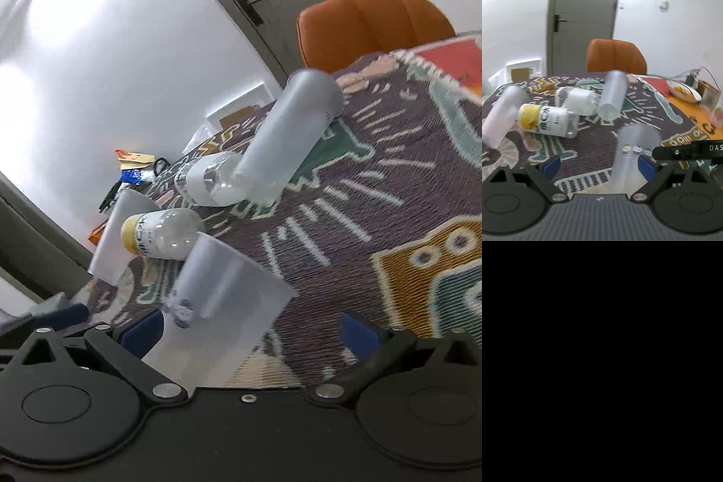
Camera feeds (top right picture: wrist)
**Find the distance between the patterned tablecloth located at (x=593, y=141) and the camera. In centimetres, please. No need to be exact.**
29

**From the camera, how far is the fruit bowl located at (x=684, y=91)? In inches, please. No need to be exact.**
23

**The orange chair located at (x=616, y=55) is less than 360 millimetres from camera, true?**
no

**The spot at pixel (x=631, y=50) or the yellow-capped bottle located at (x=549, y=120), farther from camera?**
spot at pixel (x=631, y=50)

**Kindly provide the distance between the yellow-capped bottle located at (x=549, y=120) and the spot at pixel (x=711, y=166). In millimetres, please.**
398

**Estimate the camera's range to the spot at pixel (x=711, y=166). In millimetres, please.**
255

